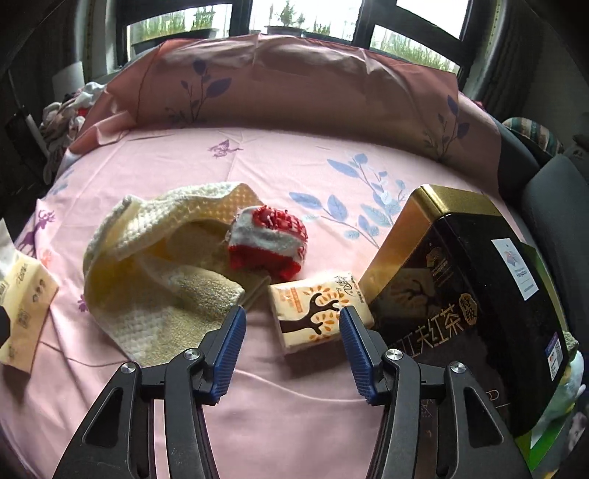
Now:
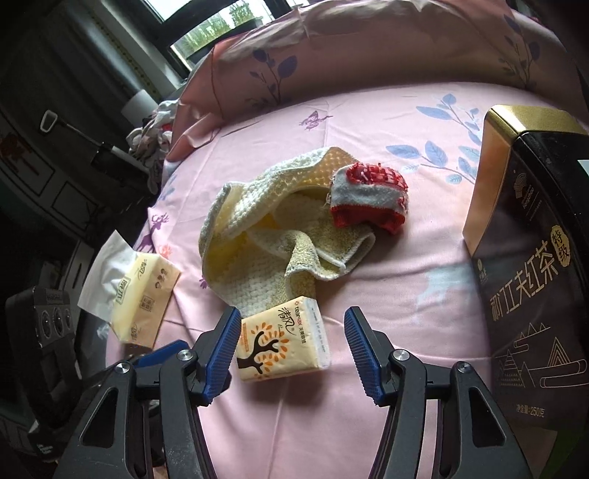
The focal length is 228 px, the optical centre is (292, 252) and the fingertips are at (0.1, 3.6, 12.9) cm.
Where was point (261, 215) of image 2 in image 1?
[155, 240]
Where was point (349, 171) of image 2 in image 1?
[256, 212]
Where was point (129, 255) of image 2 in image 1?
[10, 253]
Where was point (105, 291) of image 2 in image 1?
out of view
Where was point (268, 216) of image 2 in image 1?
[162, 242]
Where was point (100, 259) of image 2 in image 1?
out of view
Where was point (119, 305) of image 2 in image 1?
out of view
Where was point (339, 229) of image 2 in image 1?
[234, 269]
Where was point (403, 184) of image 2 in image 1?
[304, 235]
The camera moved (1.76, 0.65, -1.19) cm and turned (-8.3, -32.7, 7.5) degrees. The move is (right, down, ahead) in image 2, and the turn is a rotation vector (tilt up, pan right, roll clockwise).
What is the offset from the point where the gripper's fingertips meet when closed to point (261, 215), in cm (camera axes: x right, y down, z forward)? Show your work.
Same point in image 1: (155, 240)
Lens distortion: too large to triangulate
Depth ≈ 19.5 cm
Right of the camera = (x - centre x) × depth / focal length = (261 - 292) × 19.5 / 228 = -2.7 cm
Down from the camera = (y - centre y) × depth / focal length = (215 - 252) × 19.5 / 228 = -3.2 cm
Offset = (right, down, depth) - fingertips = (-2.7, -3.2, 19.5) - (0.1, 3.6, 12.9) = (-2.8, -6.8, 6.6) cm
Would the fingertips close on that exact spot? no
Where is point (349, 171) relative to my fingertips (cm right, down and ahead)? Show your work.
Same point in image 1: (256, 212)
Lens distortion: too large to triangulate
Depth ≈ 16.6 cm
Right of the camera ≈ 4.5 cm
Down from the camera ≈ -6.3 cm
Offset = (right, down, depth) - fingertips = (4.5, -6.3, 16.6) - (0.1, 3.6, 12.9) = (4.4, -9.9, 3.7) cm
Would the fingertips close on that exact spot? no
